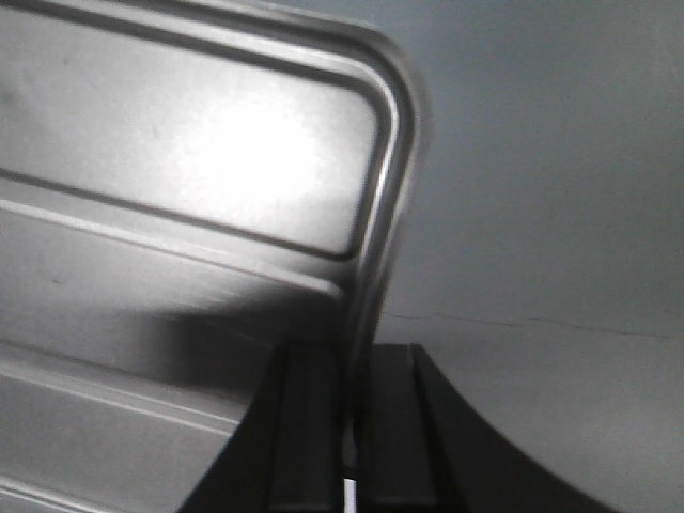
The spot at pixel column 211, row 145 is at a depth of 11.3 cm.
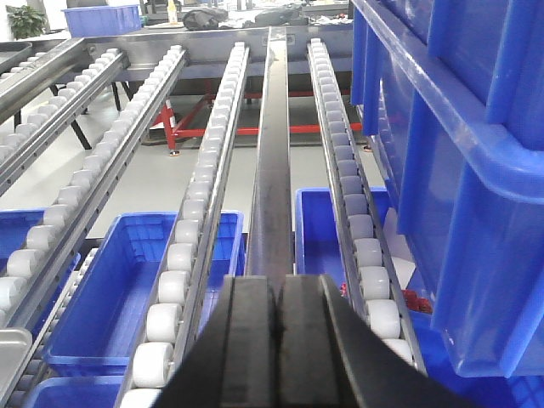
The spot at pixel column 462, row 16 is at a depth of 23.7 cm.
